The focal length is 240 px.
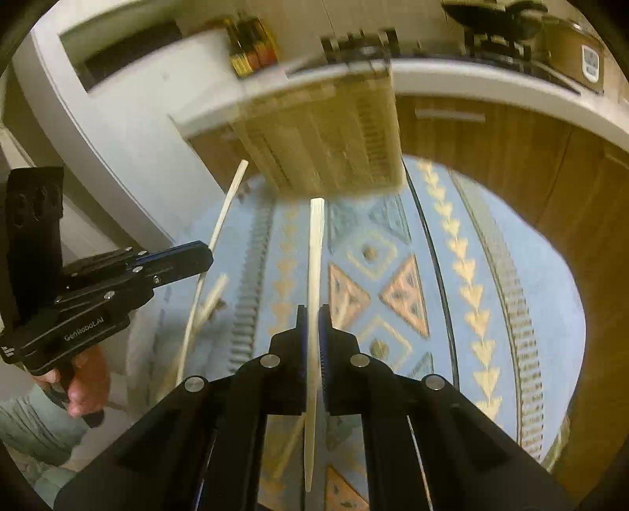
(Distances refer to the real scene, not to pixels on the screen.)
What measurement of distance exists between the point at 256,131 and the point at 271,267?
16.5 centimetres

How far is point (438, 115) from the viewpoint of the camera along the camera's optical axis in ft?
1.200

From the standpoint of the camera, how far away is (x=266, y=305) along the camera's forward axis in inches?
10.40

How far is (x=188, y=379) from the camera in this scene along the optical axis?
0.066 meters

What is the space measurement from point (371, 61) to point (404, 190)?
346 millimetres

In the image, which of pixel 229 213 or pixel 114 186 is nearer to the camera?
pixel 229 213

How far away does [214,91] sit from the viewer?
2.142 feet

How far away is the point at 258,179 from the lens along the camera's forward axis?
41.3 centimetres

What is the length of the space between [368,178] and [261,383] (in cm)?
26.8

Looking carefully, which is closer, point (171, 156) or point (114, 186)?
point (114, 186)

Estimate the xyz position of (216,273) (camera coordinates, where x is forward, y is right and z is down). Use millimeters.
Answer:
(317, -134, 24)

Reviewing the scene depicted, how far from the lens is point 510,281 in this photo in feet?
0.603

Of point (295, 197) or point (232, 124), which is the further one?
point (295, 197)

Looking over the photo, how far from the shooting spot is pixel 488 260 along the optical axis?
0.670ft

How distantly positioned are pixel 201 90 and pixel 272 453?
0.925 meters

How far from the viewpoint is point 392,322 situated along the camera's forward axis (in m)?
0.209

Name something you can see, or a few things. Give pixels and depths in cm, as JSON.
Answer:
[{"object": "cloth", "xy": [237, 280], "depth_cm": 29.8}, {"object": "basket", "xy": [326, 134], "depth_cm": 23.6}]

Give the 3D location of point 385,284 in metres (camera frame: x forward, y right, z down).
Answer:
(0.232, 0.073, 0.028)
